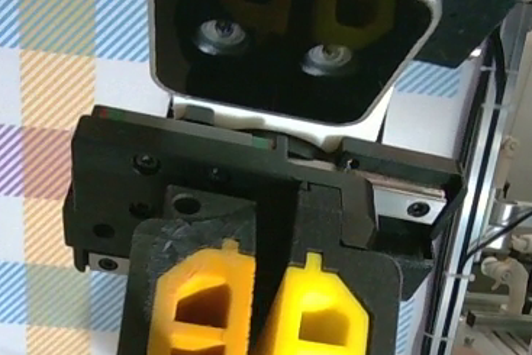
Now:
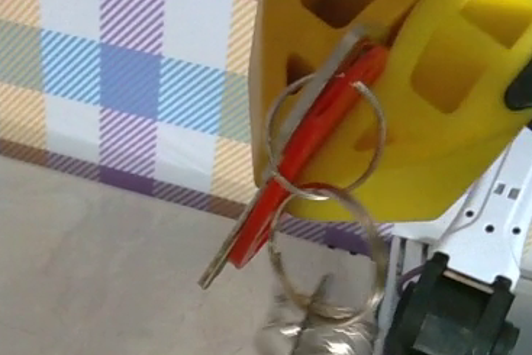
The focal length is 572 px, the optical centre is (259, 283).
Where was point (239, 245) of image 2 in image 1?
moved
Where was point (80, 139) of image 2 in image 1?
out of view
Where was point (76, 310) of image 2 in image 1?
out of view
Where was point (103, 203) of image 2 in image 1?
out of view
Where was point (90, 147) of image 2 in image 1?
out of view
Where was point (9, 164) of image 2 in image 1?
out of view
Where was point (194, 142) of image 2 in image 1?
[3, 334]
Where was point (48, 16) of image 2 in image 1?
out of view
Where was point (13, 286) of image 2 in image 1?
out of view
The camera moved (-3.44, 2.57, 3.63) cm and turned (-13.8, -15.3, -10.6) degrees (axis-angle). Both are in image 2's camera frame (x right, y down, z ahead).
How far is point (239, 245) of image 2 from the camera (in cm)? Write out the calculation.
Match in image 1: it moved, so can't triangulate
Depth ≈ 9.5 cm
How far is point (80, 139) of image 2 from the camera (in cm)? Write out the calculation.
Match in image 1: out of view, so can't triangulate
Depth ≈ 84.4 cm
